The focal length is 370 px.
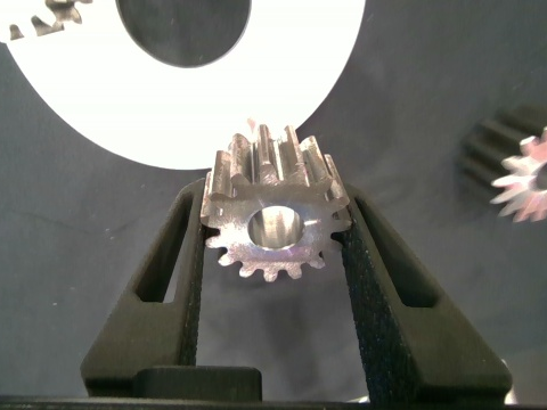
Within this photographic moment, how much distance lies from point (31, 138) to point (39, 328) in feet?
0.387

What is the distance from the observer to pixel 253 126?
16.3 centimetres

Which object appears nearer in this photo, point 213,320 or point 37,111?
point 37,111

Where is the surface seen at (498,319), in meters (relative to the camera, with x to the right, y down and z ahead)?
(0.158, 0.081, 0.275)

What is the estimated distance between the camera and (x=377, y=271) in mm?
88

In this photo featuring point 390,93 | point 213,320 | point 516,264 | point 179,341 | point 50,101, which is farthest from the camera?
point 516,264

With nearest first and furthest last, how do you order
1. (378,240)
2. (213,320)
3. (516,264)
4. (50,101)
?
1. (378,240)
2. (50,101)
3. (213,320)
4. (516,264)

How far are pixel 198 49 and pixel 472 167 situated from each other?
14.3cm

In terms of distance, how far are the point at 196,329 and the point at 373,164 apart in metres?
0.136

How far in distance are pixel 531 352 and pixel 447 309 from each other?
290 millimetres

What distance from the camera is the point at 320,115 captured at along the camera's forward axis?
0.175 meters

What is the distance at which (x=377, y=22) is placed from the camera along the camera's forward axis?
0.159m

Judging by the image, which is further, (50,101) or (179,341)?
(50,101)

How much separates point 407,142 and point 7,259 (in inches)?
8.38

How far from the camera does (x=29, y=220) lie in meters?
0.171

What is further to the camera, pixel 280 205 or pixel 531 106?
pixel 531 106

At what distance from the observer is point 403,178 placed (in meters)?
0.201

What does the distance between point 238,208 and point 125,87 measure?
8.5 centimetres

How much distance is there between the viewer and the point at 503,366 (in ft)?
0.227

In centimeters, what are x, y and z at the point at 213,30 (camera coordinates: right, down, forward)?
(-2.4, -7.0, 14.6)

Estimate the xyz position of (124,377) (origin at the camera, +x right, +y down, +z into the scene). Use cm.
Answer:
(-2.5, 3.0, 6.1)

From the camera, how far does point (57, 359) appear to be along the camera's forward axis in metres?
0.218

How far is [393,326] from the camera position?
0.076 metres
